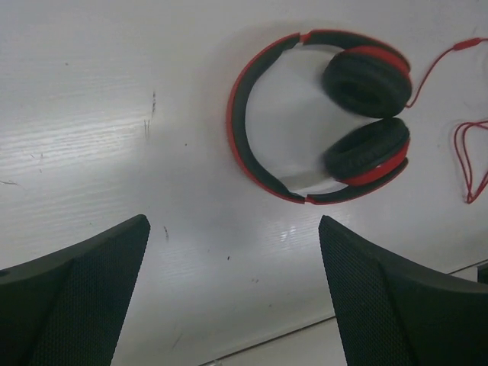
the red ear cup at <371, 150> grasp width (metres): 0.084
